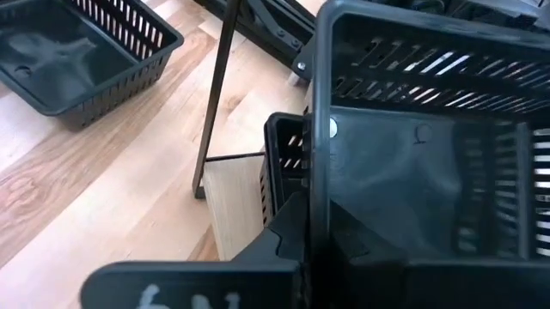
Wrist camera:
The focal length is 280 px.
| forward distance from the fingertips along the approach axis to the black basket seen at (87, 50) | 174 millimetres. |
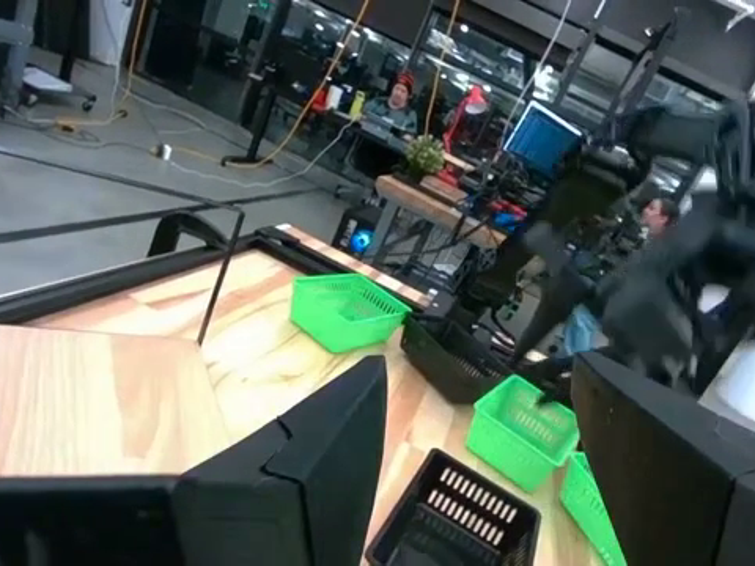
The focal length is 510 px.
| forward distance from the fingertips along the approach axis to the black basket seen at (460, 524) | 271 millimetres. |
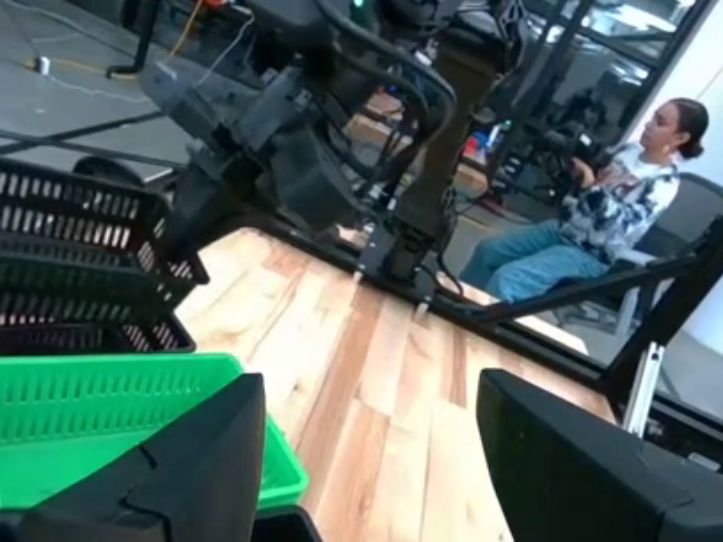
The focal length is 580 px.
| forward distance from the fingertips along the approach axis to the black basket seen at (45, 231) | 312 millimetres. |
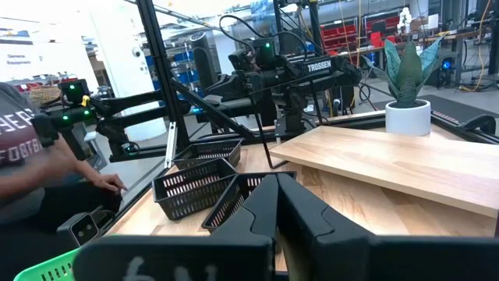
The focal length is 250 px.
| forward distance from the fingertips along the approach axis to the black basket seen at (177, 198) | 305 millimetres. |
